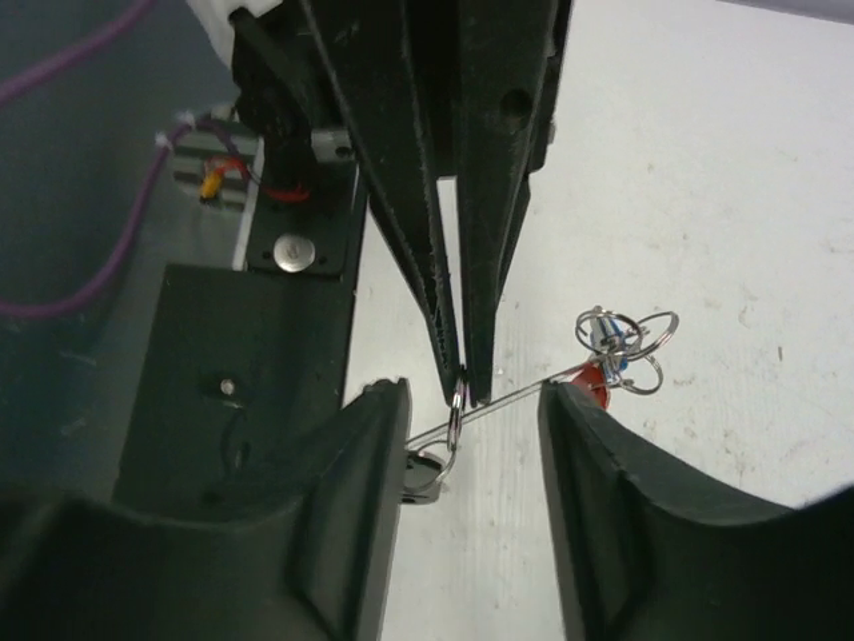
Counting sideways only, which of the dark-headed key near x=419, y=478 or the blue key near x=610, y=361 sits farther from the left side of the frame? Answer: The blue key
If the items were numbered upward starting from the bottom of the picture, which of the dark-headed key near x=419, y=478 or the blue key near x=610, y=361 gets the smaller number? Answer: The dark-headed key
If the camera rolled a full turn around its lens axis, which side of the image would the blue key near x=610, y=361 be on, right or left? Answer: Right
